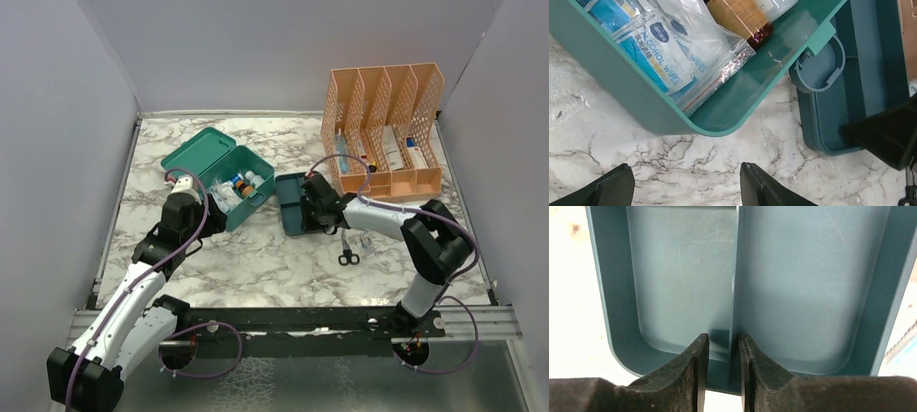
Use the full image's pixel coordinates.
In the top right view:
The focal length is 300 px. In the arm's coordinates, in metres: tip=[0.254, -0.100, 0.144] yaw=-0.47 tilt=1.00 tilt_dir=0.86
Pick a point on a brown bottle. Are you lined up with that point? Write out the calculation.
Brown bottle: pixel (728, 2)
Going straight down, the gripper lands at: (639, 163)
Gap right in the picture ~ 0.068 m
Gap up in the picture ~ 0.141 m
Picture right, in the arm's axes = (cos(yaw), sin(yaw)) = (cos(-0.47), sin(-0.47)) = (0.892, -0.453)
Picture up, in the arm's axes = (-sin(yaw), cos(yaw)) = (0.453, 0.892)
Move = gap right * picture right + gap up * picture up = 0.068 * (0.892, -0.453) + 0.141 * (0.453, 0.892) = (0.125, 0.095) m
New position = tip + move = (0.254, -0.100) + (0.125, 0.095) = (0.379, -0.005) m
Length of the move = sqrt(0.125**2 + 0.095**2) = 0.157 m
Lined up (within 0.02 m)? 0.157 >= 0.02, so no
